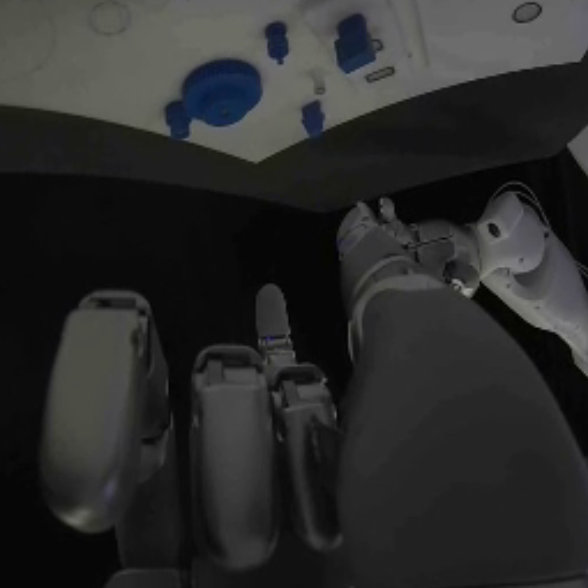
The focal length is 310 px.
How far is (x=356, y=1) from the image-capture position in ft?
0.514

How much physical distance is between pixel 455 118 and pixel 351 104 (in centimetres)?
15.8

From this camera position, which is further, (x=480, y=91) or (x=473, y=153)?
(x=473, y=153)

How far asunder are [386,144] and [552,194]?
1.094m

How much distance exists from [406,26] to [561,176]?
4.105 feet

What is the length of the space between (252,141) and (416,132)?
0.222 meters

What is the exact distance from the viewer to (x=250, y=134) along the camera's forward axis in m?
0.328

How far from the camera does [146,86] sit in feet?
0.664

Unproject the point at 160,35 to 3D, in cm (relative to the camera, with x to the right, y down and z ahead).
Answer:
(-8.7, -12.8, 16.3)

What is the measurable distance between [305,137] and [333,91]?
92 millimetres

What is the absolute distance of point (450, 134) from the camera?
0.401 metres

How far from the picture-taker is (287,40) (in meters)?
0.184

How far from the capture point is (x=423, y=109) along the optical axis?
32.1 cm

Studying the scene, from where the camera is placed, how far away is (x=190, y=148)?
328 millimetres

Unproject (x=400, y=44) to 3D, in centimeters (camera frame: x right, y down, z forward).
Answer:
(7.3, -15.4, 19.9)

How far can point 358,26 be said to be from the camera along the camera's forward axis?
16.7 cm

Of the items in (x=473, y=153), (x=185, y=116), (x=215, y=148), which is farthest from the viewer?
(x=473, y=153)

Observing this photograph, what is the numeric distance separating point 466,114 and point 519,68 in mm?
116

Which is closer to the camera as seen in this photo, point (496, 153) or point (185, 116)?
point (185, 116)

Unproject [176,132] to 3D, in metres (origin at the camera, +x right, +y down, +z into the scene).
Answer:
(-0.099, -0.107, 0.239)

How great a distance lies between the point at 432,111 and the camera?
0.329m

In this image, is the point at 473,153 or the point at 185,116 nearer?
the point at 185,116

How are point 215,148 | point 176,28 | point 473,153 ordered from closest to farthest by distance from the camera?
point 176,28
point 215,148
point 473,153
